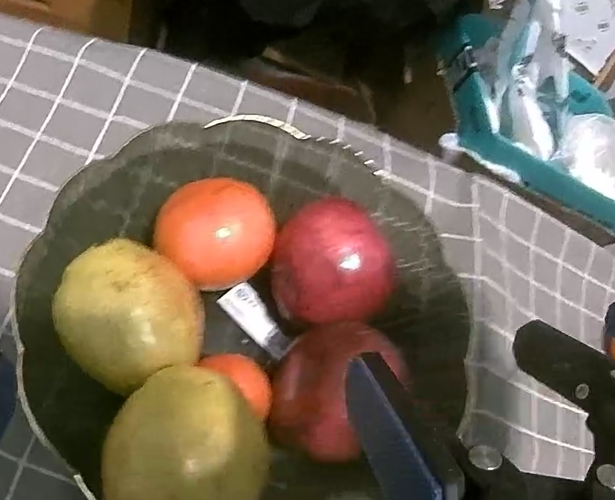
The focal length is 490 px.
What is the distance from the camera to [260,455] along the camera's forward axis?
0.565ft

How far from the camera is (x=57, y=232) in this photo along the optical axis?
220 millimetres

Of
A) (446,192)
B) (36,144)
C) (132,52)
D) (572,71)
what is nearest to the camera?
(36,144)

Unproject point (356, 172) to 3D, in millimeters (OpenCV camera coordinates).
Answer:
(33, -50, 316)

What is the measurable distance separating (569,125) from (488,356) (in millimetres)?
440

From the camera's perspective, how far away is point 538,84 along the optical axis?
57.4cm

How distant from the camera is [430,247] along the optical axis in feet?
0.990

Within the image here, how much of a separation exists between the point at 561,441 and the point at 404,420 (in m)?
0.337

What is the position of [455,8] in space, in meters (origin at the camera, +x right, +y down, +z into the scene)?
(0.213, -0.307, 0.575)

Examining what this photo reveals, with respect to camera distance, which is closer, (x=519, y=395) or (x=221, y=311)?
(x=221, y=311)

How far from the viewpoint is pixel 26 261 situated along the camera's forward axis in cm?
20.3

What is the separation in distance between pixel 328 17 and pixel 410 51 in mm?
145

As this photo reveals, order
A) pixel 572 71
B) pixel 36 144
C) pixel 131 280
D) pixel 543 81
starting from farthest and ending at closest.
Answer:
pixel 572 71, pixel 543 81, pixel 36 144, pixel 131 280

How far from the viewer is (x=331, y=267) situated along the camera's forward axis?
0.248 metres

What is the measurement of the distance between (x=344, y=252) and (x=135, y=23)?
2.112 ft

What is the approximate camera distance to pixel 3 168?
0.266m

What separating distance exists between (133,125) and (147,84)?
0.120 ft

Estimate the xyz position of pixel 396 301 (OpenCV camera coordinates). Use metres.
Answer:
(0.059, 0.033, 0.315)

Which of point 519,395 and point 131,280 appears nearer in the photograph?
point 131,280

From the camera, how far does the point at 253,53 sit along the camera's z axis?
0.802 metres

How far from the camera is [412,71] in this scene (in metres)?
0.697

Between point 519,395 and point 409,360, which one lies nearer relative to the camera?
point 409,360

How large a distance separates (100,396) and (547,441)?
0.320 meters
